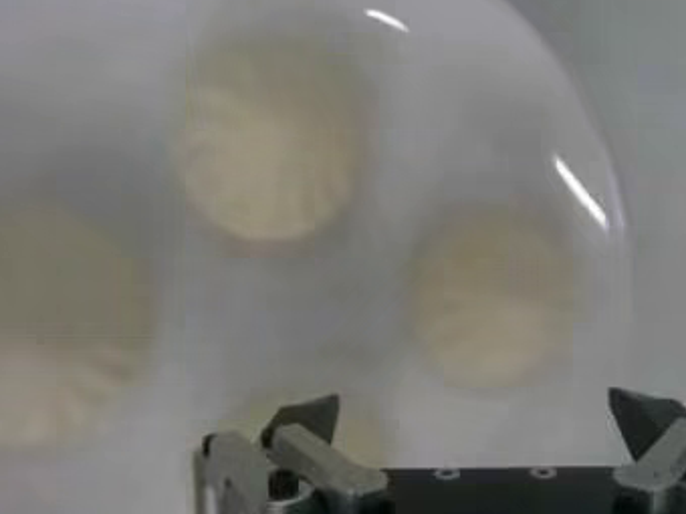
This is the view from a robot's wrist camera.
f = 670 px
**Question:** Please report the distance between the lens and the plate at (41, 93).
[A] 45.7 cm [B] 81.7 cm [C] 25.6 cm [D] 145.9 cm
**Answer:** C

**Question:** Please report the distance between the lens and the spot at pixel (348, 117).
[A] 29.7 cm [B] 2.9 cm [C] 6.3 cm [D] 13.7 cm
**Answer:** A

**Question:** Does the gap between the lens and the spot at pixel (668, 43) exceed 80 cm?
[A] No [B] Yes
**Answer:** A

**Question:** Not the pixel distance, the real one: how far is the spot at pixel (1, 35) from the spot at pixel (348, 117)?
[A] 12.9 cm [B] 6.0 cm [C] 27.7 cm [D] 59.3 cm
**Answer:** A

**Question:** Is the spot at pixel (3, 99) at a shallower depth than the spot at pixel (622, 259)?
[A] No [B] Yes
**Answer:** B

